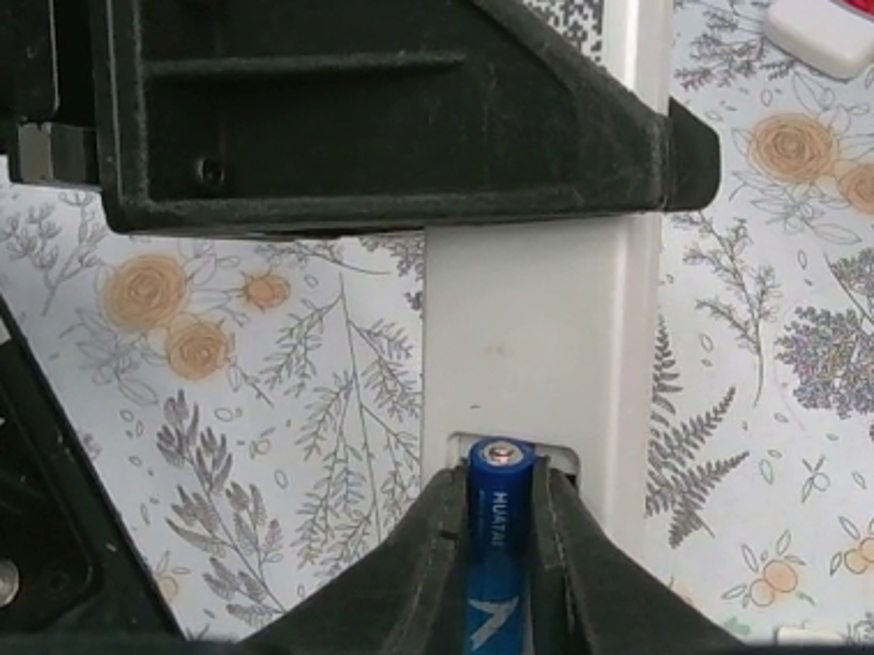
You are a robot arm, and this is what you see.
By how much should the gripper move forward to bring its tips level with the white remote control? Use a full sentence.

Depth-wise, along the approach, the white remote control lies in front of the fingers by 1.2 cm.

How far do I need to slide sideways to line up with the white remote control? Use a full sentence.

Centering the tool tip on the white remote control calls for a sideways translation of 0.7 cm right.

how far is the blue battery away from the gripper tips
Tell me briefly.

Distance from the fingertips to the blue battery: 1.2 cm.

